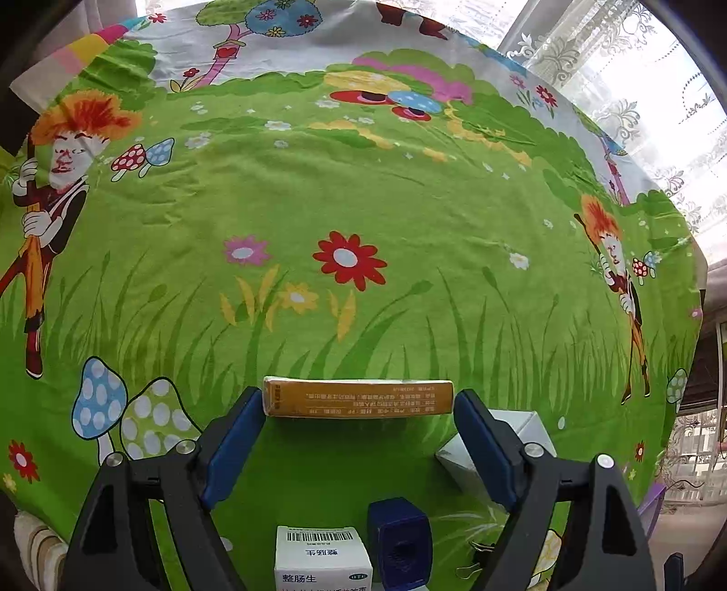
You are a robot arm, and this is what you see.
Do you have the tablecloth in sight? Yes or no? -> Yes.
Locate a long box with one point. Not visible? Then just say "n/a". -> [359, 399]
